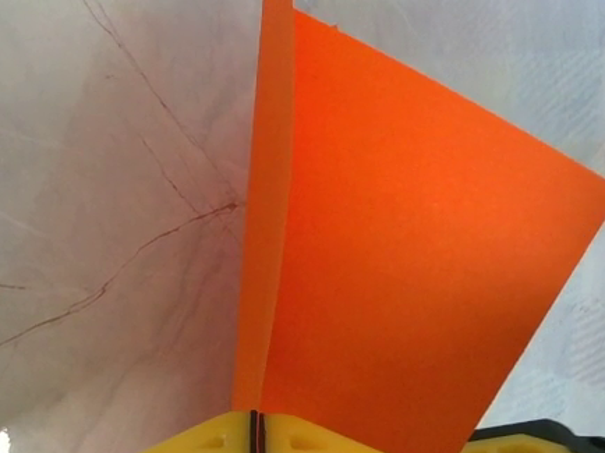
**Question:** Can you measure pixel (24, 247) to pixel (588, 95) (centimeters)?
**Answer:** Just about 30.8 cm.

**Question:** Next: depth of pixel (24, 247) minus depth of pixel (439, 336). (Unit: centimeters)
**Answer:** -3.3 cm.

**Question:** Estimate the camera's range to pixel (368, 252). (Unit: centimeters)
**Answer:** It's about 11.8 cm away.

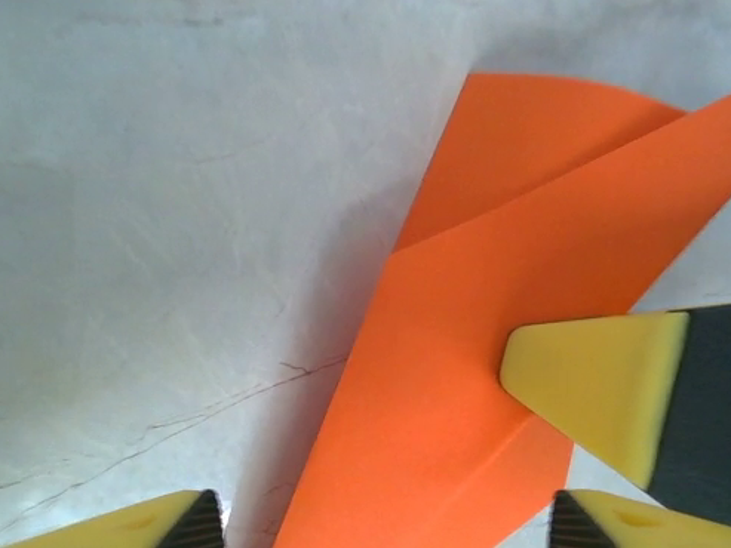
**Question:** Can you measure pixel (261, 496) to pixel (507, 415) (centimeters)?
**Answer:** Just about 6.2 cm.

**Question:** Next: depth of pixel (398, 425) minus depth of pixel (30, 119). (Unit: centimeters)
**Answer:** 2.8 cm.

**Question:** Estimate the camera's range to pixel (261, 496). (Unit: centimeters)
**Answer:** It's about 13.7 cm away.

